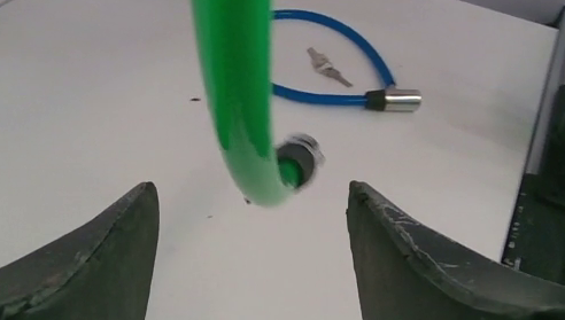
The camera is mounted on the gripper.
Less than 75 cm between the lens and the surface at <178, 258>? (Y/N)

Y

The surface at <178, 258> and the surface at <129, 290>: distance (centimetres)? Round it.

Straight line: 33 cm.

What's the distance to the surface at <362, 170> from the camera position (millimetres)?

Depth: 512 mm.

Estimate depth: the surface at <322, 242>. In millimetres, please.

Close to 451 mm.

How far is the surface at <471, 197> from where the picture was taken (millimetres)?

I'd say 498 mm.

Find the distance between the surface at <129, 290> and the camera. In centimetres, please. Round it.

About 11 cm.

